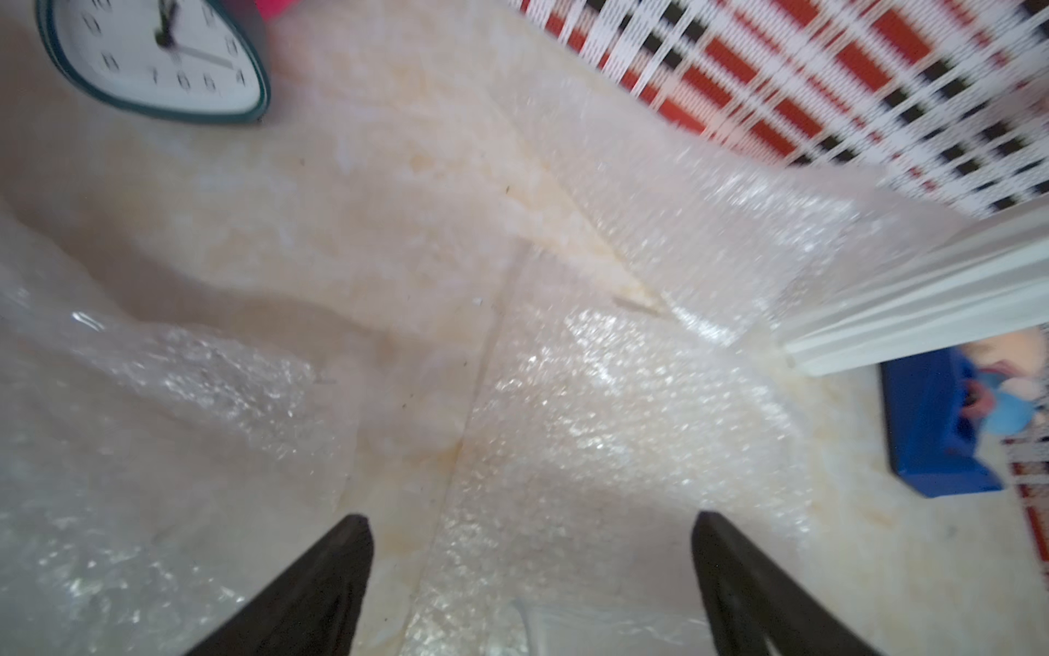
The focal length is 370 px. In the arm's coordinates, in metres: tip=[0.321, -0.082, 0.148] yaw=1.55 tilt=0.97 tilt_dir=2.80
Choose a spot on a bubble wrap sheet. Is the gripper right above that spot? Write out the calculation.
Bubble wrap sheet: pixel (107, 408)
Going straight down, the gripper lands at: (425, 518)
Error right in the picture ≈ -0.125 m
Error up in the picture ≈ 0.034 m
Picture right, in the arm's axes = (cos(yaw), sin(yaw)) = (cos(1.55), sin(1.55)) = (0.021, 1.000)
Picture up, in the arm's axes = (-sin(yaw), cos(yaw)) = (-1.000, 0.021)
Move = error right × picture right + error up × picture up = -0.125 × (0.021, 1.000) + 0.034 × (-1.000, 0.021) = (-0.037, -0.124) m
Target = tip + move = (0.321, -0.082) + (-0.037, -0.124) = (0.284, -0.206) m
Length of the move = √((-0.037)² + (-0.124)²) = 0.129 m
Lined up (within 0.02 m)? 0.129 ≥ 0.02, so no
